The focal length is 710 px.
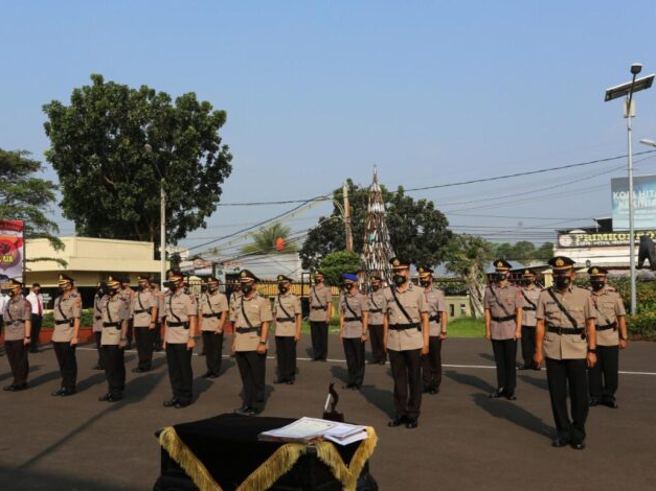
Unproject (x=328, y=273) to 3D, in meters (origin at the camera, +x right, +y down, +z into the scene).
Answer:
(0.00, 1.21, 31.14)

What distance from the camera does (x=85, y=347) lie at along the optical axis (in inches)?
760

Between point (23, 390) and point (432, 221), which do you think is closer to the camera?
point (23, 390)

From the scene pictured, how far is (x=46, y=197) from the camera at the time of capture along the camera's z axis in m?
23.7

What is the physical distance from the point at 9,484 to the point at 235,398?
183 inches

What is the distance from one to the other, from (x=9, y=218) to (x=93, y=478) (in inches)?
729

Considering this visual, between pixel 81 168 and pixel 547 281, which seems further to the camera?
pixel 547 281

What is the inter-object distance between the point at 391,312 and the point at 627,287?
16.5m

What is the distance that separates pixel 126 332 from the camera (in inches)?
409

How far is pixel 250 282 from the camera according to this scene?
366 inches

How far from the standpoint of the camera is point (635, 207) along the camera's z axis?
53.9 metres

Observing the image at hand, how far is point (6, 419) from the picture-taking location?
8971 mm

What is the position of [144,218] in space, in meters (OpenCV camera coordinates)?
(-8.37, -1.22, 32.33)

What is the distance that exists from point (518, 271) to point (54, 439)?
56.7 ft

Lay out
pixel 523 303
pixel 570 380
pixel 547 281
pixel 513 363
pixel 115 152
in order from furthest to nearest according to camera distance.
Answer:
pixel 547 281 > pixel 115 152 > pixel 523 303 > pixel 513 363 > pixel 570 380

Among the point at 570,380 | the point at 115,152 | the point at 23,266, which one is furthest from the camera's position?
the point at 115,152

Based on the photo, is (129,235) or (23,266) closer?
(23,266)

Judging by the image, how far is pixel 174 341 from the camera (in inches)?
389

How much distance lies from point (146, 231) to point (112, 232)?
1598mm

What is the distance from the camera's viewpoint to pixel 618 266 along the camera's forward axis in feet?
181

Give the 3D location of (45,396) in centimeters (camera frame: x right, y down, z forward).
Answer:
(-437, 234, 1088)

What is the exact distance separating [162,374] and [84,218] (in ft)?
69.2

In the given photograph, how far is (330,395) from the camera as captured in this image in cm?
555
